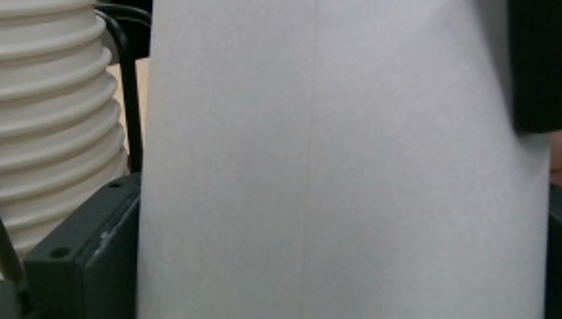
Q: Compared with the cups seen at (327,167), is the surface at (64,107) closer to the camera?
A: No
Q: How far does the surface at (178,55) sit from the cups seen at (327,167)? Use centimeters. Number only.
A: 2.8
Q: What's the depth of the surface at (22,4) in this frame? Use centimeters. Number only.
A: 12.8
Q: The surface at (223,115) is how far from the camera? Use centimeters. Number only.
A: 5.8
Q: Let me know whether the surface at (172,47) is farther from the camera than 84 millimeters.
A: No
